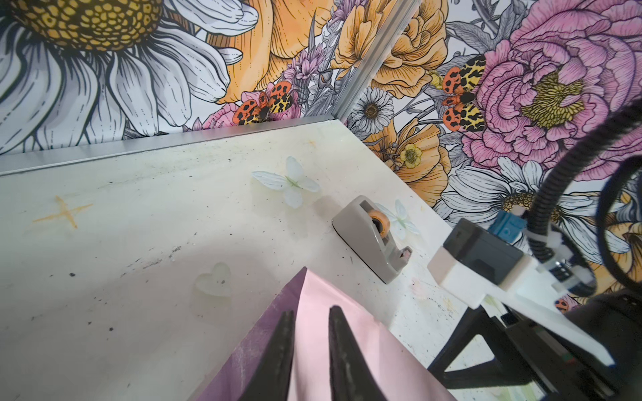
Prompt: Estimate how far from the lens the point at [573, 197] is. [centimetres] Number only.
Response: 48.7

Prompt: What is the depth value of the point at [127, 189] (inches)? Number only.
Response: 9.1

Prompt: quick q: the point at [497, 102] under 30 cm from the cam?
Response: no

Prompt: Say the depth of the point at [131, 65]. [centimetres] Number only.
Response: 23.8

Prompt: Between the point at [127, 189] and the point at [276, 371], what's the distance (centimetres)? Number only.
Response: 25.1

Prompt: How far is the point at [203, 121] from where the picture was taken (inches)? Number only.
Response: 14.2

